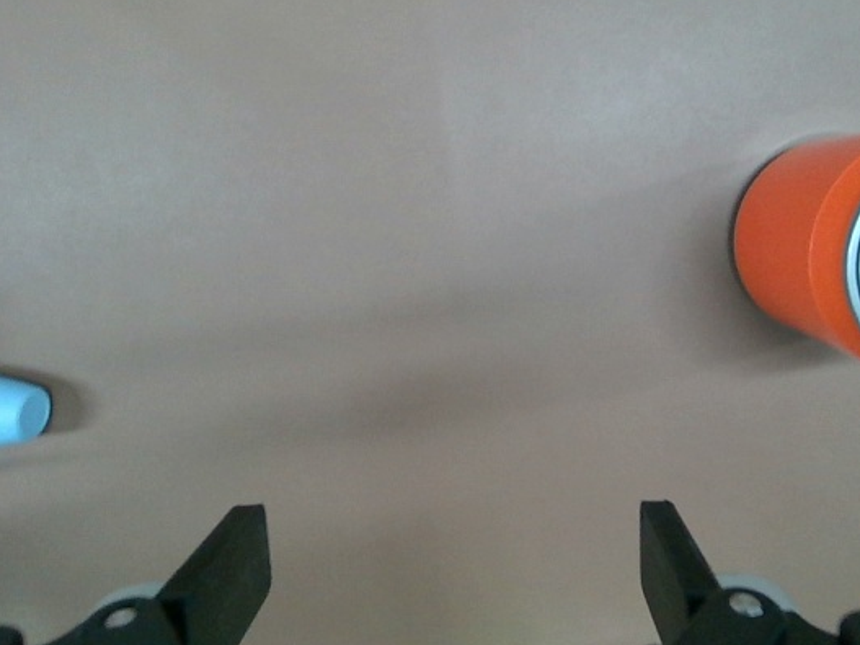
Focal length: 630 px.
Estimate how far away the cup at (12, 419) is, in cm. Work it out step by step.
Physical span ≈ 6.9 cm
Edge pixels: (12, 376), (12, 444)
Apparent span = 444 − 376 = 68 px
Depth = focal length × physical span ÷ apparent span = 630 × 6.9 ÷ 68 = 63.9 cm
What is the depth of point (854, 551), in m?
0.65
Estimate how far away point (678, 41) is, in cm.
58.3
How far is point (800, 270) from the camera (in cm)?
47.0
